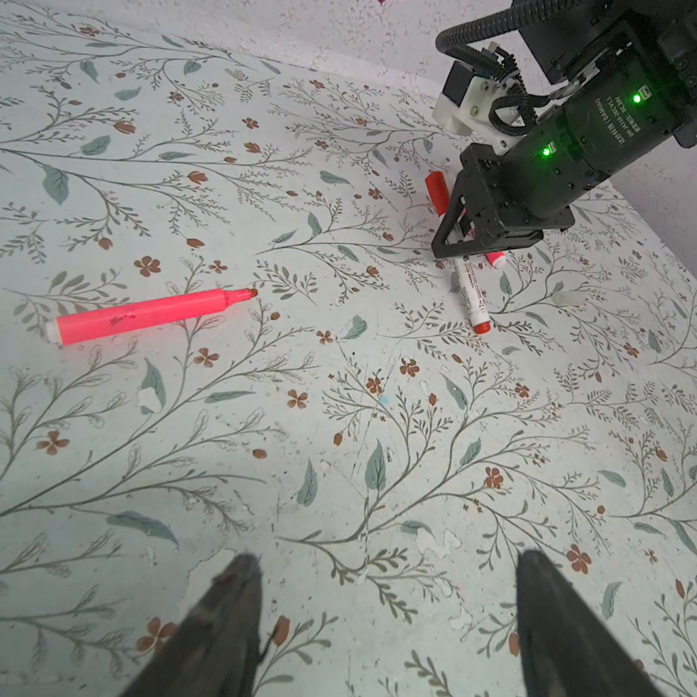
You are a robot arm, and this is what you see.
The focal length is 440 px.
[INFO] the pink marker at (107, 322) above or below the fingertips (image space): Above.
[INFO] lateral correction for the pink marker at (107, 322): 16 centimetres left.
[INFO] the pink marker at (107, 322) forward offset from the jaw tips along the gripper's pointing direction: 17 centimetres.
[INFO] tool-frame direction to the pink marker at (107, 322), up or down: Down.
